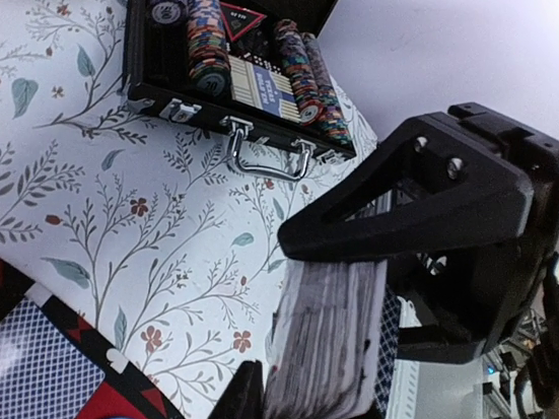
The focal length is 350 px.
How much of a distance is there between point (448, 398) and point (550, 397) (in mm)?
514

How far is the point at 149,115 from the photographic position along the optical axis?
0.25 meters

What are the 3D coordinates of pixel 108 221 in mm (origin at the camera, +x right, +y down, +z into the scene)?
(-110, 8, 203)

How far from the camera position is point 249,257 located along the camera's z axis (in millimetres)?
283

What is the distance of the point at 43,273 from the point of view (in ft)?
0.53

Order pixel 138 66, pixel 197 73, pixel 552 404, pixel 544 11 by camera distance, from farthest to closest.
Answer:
pixel 544 11 → pixel 197 73 → pixel 138 66 → pixel 552 404

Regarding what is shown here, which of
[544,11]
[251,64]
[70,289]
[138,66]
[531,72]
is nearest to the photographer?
[70,289]

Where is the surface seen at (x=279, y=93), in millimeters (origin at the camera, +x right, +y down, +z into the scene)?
(-1, -123, 354)

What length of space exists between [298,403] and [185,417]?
161 mm

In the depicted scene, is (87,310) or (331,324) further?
(87,310)

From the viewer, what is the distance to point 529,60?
1.604ft

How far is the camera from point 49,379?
13.9 cm

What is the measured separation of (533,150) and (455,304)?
7.4cm

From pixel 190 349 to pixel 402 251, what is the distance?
0.17 metres

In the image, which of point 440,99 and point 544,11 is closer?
point 544,11

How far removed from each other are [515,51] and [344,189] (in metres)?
0.62

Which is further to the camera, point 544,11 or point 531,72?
point 531,72

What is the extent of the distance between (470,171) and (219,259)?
201 millimetres

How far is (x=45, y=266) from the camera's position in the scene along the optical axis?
0.16 meters

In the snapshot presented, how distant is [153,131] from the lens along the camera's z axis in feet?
0.83

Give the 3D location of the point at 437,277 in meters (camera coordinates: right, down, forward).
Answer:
(0.073, 0.032, 0.146)

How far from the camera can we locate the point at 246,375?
8.2cm

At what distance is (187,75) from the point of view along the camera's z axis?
270 mm
